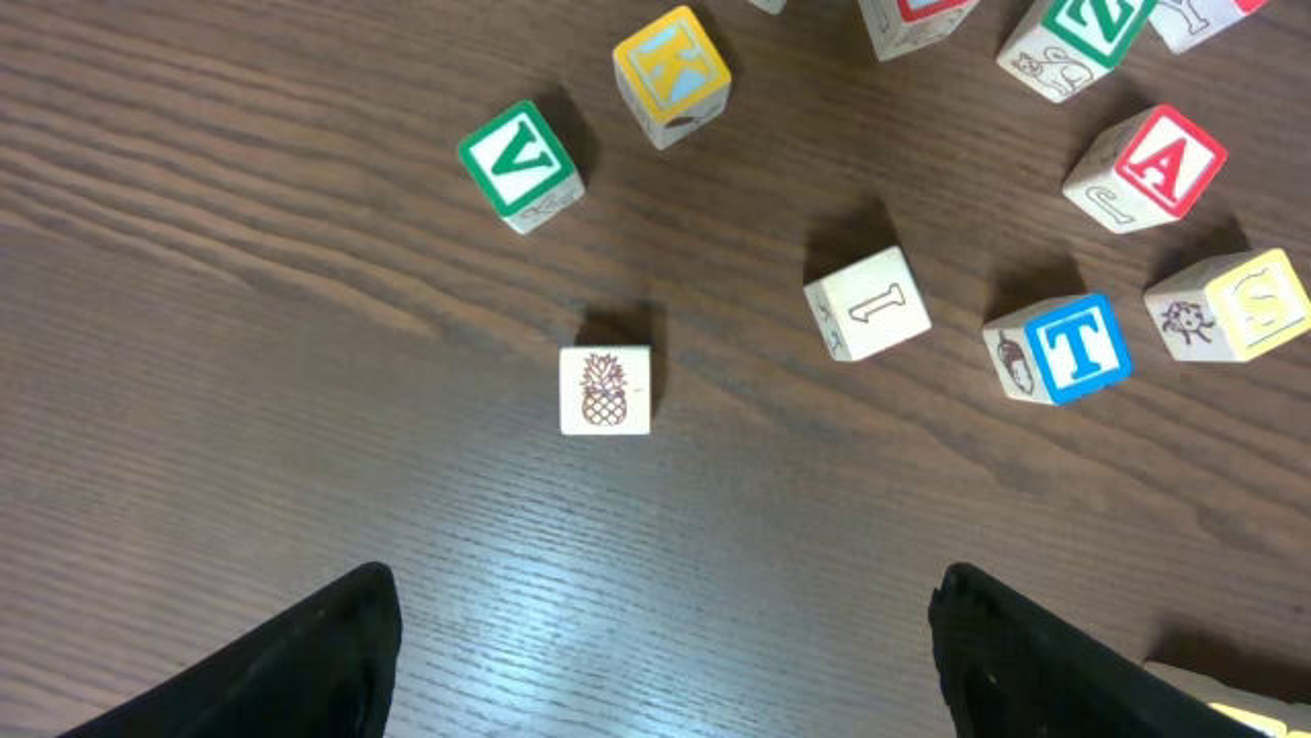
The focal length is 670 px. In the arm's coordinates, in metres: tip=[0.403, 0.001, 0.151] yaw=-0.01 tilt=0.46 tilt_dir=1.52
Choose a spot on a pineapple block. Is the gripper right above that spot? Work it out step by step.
Pineapple block: at (603, 370)
Going straight down, the gripper lands at: (648, 458)
Error right in the picture ≈ -0.016 m
Error up in the picture ≈ 0.034 m
Picture right, in the arm's axes = (cos(yaw), sin(yaw)) = (cos(-0.01), sin(-0.01)) = (1.000, -0.010)
Picture up, in the arm's axes = (-sin(yaw), cos(yaw)) = (0.010, 1.000)
Move = error right × picture right + error up × picture up = -0.016 × (1.000, -0.010) + 0.034 × (0.010, 1.000) = (-0.016, 0.034) m
New position = tip + move = (0.403, 0.001) + (-0.016, 0.034) = (0.387, 0.035) m
Distance to move = √((-0.016)² + 0.034²) = 0.038 m
Lined up (within 0.02 m)? 0.038 ≥ 0.02, so no
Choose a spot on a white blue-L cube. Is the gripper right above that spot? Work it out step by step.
White blue-L cube: at (1058, 349)
Going straight down, the gripper lands at: (648, 458)
Error right in the picture ≈ 0.138 m
Error up in the picture ≈ 0.042 m
Picture right, in the arm's axes = (cos(yaw), sin(yaw)) = (cos(-0.01), sin(-0.01)) = (1.000, -0.010)
Picture up, in the arm's axes = (-sin(yaw), cos(yaw)) = (0.010, 1.000)
Move = error right × picture right + error up × picture up = 0.138 × (1.000, -0.010) + 0.042 × (0.010, 1.000) = (0.138, 0.041) m
New position = tip + move = (0.403, 0.001) + (0.138, 0.041) = (0.541, 0.042) m
Distance to move = √(0.138² + 0.041²) = 0.144 m
Lined up (within 0.02 m)? 0.144 ≥ 0.02, so no
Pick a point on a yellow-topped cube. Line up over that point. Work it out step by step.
Yellow-topped cube: at (670, 70)
Going straight down, the gripper lands at: (648, 458)
Error right in the picture ≈ 0.006 m
Error up in the picture ≈ 0.133 m
Picture right, in the arm's axes = (cos(yaw), sin(yaw)) = (cos(-0.01), sin(-0.01)) = (1.000, -0.010)
Picture up, in the arm's axes = (-sin(yaw), cos(yaw)) = (0.010, 1.000)
Move = error right × picture right + error up × picture up = 0.006 × (1.000, -0.010) + 0.133 × (0.010, 1.000) = (0.007, 0.133) m
New position = tip + move = (0.403, 0.001) + (0.007, 0.133) = (0.410, 0.134) m
Distance to move = √(0.007² + 0.133²) = 0.133 m
Already lined up (within 0.02 m)? 0.133 ≥ 0.02, so no
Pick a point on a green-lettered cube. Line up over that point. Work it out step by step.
Green-lettered cube: at (517, 160)
Going straight down, the gripper lands at: (648, 458)
Error right in the picture ≈ -0.045 m
Error up in the picture ≈ 0.103 m
Picture right, in the arm's axes = (cos(yaw), sin(yaw)) = (cos(-0.01), sin(-0.01)) = (1.000, -0.010)
Picture up, in the arm's axes = (-sin(yaw), cos(yaw)) = (0.010, 1.000)
Move = error right × picture right + error up × picture up = -0.045 × (1.000, -0.010) + 0.103 × (0.010, 1.000) = (-0.044, 0.103) m
New position = tip + move = (0.403, 0.001) + (-0.044, 0.103) = (0.359, 0.104) m
Distance to move = √((-0.044)² + 0.103²) = 0.112 m
Already lined up (within 0.02 m)? 0.112 ≥ 0.02, so no
